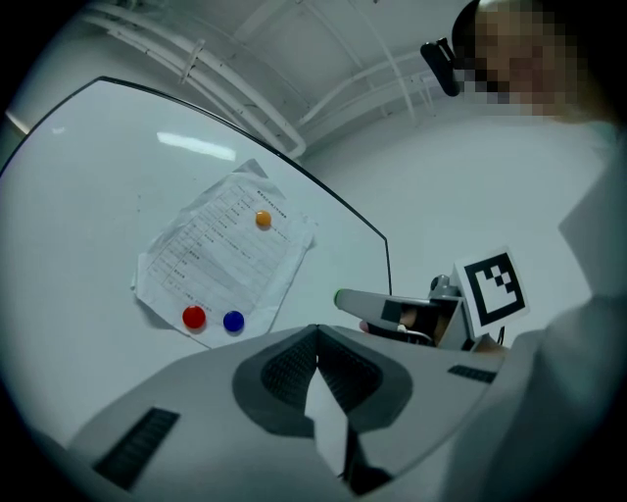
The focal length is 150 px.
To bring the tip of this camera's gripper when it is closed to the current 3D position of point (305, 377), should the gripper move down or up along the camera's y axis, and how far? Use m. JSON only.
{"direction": "down", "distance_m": 0.036}

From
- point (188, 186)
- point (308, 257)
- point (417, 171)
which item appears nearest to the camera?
point (188, 186)

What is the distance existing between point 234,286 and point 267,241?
97 millimetres

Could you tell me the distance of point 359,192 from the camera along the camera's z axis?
1179 mm

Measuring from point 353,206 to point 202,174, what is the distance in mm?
1119

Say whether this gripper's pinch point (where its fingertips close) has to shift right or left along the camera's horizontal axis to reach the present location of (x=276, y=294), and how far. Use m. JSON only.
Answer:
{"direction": "left", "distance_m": 0.071}

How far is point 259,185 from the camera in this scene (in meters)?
0.270

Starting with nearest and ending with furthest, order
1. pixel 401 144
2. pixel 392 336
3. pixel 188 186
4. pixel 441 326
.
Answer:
pixel 441 326, pixel 392 336, pixel 188 186, pixel 401 144

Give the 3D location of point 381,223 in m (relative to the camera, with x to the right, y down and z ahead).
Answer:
(0.469, -0.201, 0.965)

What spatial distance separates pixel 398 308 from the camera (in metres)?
0.121

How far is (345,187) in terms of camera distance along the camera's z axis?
1.297 meters

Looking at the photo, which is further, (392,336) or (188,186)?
(188,186)

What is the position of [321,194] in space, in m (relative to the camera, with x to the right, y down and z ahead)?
(0.022, -0.164, 0.406)

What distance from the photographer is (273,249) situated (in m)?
0.263

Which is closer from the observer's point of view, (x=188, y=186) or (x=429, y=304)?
(x=429, y=304)

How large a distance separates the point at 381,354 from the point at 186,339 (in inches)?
8.74

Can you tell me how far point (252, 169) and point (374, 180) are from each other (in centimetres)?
115.7

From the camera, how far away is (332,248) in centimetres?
37.3

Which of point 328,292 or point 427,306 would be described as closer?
point 427,306

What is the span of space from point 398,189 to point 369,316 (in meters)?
1.137

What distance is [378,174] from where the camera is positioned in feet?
3.676

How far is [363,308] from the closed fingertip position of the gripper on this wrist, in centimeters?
5.5

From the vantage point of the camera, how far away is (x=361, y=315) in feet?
0.466

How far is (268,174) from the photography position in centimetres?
30.0

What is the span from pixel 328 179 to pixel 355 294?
1.563m

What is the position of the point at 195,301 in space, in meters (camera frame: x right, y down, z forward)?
(-0.158, 0.066, 0.160)

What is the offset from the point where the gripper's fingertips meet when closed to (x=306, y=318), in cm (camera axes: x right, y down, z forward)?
(-2.3, 7.3, 15.8)
